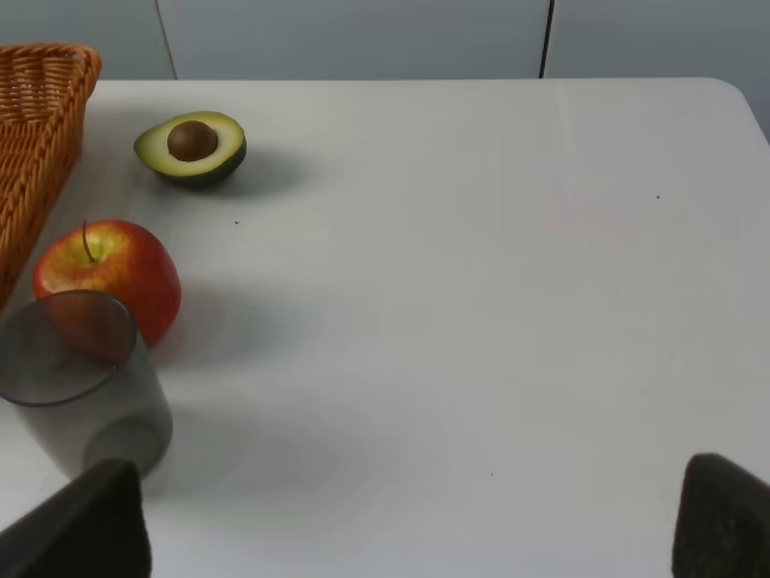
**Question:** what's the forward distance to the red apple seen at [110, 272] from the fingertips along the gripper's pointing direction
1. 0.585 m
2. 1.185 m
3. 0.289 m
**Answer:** 3

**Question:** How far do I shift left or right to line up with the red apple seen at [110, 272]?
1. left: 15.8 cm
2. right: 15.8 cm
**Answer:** 1

